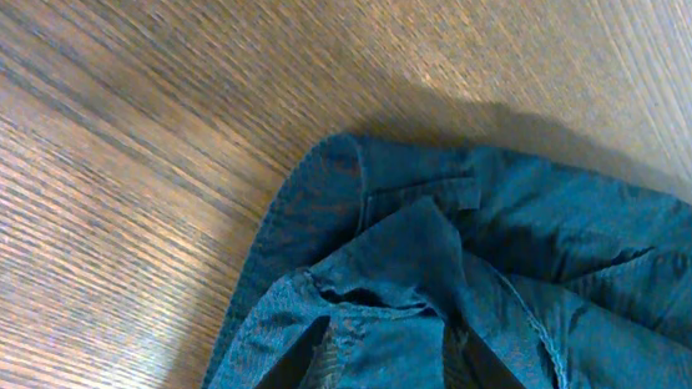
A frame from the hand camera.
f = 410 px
Operator: Where does the navy cloth at (622, 297) sit, left or right, with respect to the gripper?
Robot: right
